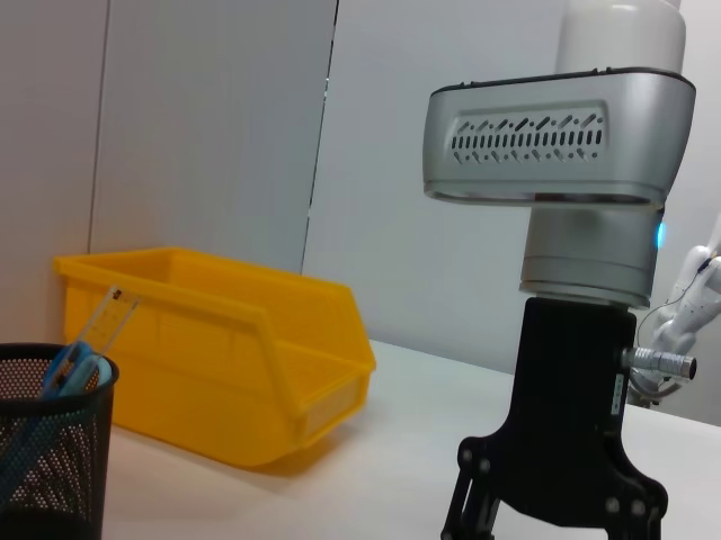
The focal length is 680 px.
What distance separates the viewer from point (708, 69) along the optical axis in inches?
82.66

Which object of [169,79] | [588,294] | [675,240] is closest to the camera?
[588,294]

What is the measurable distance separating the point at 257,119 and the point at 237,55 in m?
0.078

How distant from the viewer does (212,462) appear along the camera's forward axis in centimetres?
48.8

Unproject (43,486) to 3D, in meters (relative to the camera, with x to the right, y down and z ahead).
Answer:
(-0.139, 0.097, 0.313)

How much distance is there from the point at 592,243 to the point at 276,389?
0.808ft

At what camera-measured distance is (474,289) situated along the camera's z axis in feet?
2.805

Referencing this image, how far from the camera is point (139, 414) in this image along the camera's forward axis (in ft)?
1.672

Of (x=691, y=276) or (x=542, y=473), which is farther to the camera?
(x=691, y=276)

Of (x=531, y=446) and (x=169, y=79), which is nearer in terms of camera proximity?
(x=531, y=446)

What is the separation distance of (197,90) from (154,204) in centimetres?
11.4

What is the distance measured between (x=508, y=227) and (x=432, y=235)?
0.310 feet

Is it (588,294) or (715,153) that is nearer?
(588,294)

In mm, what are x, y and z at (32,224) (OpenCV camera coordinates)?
(-227, -35, 491)

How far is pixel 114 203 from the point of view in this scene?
1.847ft

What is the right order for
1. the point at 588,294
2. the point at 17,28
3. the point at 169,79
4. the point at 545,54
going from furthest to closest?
the point at 545,54
the point at 169,79
the point at 17,28
the point at 588,294

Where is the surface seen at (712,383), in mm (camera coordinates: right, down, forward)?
(1119, 343, 2155)

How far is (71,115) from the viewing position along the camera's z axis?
19.82 inches

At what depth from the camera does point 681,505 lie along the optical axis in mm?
533

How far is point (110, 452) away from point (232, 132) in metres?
0.349

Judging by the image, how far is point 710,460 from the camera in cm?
63.8

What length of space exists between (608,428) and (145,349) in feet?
1.091

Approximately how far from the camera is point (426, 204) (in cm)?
86.0
